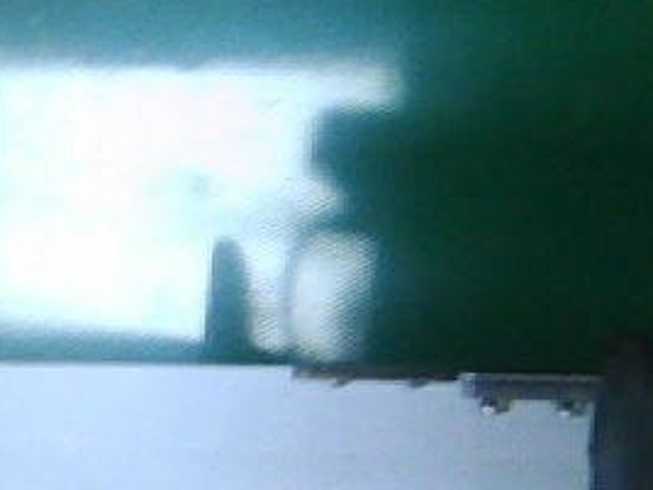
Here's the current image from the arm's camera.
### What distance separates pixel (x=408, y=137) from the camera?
About 0.239 m

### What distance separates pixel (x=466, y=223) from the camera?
About 0.240 m

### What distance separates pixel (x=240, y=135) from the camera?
About 0.241 m

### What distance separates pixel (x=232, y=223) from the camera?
About 0.242 m

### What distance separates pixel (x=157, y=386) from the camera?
About 0.318 m

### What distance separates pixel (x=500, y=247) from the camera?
About 0.239 m

